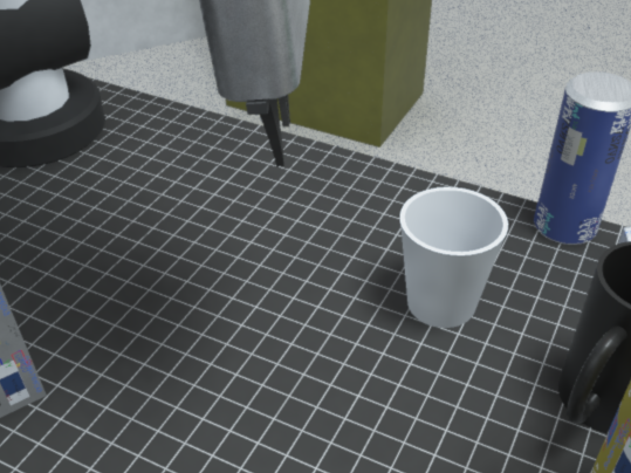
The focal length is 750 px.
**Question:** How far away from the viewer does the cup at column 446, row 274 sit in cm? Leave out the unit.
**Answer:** 51.0

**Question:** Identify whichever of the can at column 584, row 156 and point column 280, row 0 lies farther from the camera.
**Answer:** can at column 584, row 156

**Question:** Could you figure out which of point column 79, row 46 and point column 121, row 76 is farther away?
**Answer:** point column 121, row 76

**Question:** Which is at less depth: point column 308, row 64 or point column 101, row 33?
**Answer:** point column 308, row 64

